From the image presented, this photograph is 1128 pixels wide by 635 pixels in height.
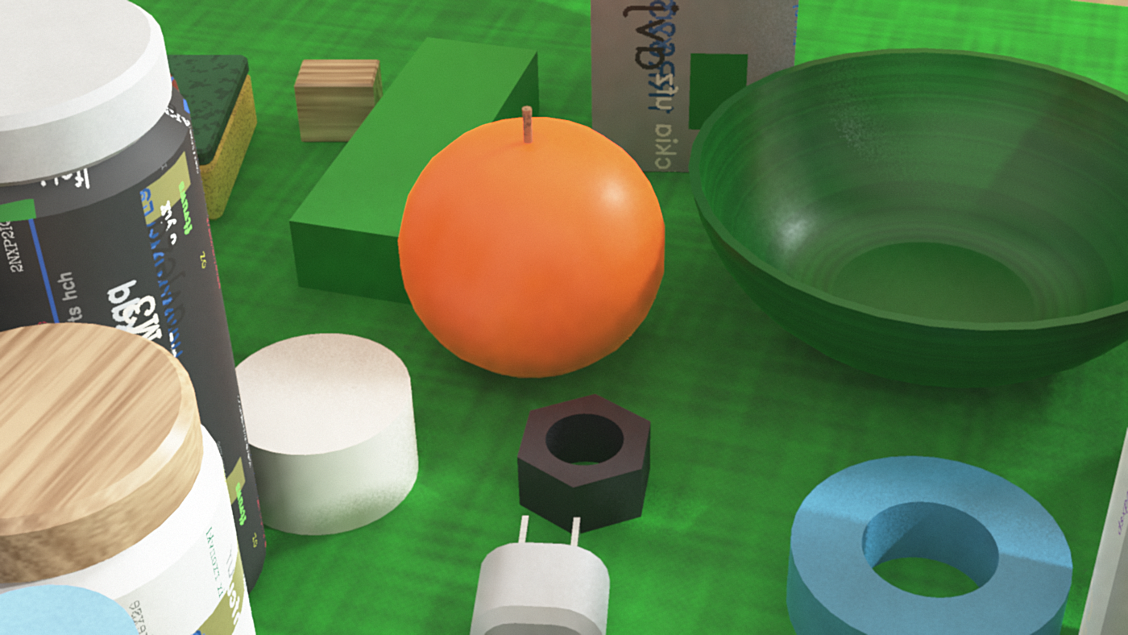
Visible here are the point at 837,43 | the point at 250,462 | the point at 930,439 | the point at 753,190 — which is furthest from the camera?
the point at 837,43

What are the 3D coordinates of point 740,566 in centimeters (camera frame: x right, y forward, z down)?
(4.4, 42.0, 6.2)

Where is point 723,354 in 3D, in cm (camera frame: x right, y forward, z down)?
(4.6, 48.9, 1.1)

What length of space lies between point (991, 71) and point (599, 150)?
14.8 cm

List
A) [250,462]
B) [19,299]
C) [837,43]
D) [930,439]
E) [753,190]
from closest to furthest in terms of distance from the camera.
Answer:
1. [19,299]
2. [250,462]
3. [930,439]
4. [753,190]
5. [837,43]

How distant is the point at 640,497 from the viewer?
431mm

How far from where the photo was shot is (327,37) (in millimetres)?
652

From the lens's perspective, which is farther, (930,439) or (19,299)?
(930,439)

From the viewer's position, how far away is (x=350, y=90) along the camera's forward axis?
57.5 centimetres

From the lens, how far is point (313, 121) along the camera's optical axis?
0.583m

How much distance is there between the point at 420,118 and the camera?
21.73 inches

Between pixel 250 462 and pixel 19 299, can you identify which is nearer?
pixel 19 299

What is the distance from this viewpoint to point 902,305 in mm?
499

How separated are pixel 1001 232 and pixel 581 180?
0.155 metres

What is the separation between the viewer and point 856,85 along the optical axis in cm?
53.3

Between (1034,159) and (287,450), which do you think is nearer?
(287,450)

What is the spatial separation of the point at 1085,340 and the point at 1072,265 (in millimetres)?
85

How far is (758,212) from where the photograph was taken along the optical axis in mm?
513

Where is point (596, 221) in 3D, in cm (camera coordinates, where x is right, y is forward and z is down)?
(0.9, 44.2, -2.5)

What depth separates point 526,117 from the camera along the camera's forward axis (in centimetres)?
44.7

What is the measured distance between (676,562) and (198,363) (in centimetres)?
13.3

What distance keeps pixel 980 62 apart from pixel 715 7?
0.280 feet

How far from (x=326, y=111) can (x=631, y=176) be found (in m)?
0.162
